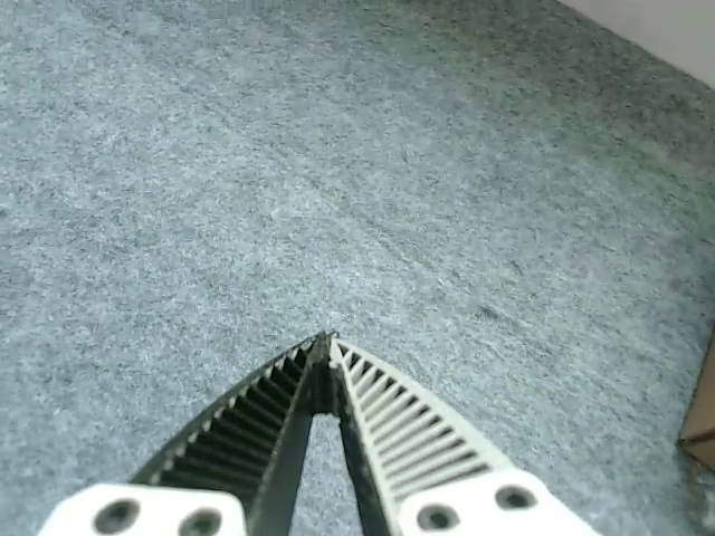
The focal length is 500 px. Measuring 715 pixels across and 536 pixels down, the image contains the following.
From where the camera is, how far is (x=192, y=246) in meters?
0.228

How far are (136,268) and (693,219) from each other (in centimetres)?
30.6

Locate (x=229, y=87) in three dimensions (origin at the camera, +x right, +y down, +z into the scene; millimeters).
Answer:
(-73, -103, 289)

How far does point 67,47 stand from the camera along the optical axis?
284 mm

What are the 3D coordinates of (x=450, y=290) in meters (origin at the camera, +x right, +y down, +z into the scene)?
(0.045, 0.011, 0.240)

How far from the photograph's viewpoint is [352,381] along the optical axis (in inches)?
4.49

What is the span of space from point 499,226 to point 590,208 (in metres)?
0.061

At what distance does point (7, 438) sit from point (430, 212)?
8.01 inches

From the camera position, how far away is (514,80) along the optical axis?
342mm

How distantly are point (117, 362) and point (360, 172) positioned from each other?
0.149m

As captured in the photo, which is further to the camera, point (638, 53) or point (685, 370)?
point (638, 53)

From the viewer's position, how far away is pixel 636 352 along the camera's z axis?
240mm

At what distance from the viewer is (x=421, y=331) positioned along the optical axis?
8.86 inches

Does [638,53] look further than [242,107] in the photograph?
Yes

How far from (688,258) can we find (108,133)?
0.316 meters

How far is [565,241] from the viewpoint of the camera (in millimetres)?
270

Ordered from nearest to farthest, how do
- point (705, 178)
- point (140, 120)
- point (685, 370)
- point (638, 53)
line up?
point (685, 370)
point (140, 120)
point (705, 178)
point (638, 53)

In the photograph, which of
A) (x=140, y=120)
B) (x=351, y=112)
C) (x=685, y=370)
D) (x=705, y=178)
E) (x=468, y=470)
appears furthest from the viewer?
(x=705, y=178)

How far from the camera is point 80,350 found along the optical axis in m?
0.195

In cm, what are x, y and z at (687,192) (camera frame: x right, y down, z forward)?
(20.3, -4.6, 31.1)

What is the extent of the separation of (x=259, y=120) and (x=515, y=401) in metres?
0.195

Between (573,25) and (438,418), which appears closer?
(438,418)

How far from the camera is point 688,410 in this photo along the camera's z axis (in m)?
0.226
